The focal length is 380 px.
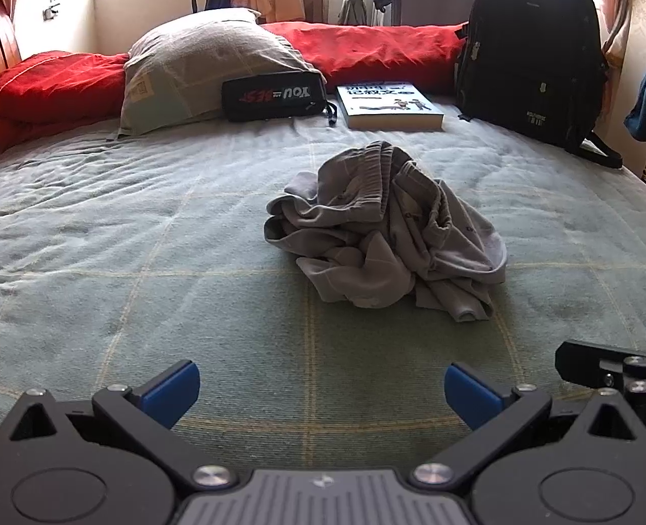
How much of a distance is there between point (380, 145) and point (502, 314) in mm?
180

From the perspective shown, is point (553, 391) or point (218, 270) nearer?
point (553, 391)

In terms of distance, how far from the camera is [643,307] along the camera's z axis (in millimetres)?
304

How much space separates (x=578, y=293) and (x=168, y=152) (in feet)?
2.04

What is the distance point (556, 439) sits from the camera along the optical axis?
0.07 m

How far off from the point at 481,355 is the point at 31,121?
110.6 centimetres

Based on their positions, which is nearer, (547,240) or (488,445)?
(488,445)

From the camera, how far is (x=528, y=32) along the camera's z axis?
24.26 inches

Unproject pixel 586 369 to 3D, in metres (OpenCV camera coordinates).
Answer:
(0.112, 0.044, 0.128)

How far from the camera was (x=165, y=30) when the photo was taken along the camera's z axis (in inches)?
33.60

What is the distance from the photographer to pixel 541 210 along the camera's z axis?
0.44 metres

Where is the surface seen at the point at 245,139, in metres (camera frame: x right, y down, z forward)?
(-0.133, -0.213, 0.621)

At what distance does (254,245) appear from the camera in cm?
36.8

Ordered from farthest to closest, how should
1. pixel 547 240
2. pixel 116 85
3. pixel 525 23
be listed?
pixel 116 85, pixel 525 23, pixel 547 240

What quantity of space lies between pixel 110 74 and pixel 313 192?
82.6 centimetres

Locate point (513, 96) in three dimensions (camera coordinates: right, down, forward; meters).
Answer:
(0.416, -0.366, 0.696)

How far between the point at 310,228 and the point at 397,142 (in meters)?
0.36

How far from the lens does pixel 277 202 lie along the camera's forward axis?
1.067 ft

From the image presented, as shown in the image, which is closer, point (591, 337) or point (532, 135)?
point (591, 337)

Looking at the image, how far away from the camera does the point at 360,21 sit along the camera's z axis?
1797 mm

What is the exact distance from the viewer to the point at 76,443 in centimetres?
5.9

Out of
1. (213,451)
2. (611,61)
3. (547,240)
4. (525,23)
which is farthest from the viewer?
(611,61)

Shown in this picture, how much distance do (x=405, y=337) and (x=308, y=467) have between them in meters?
0.12
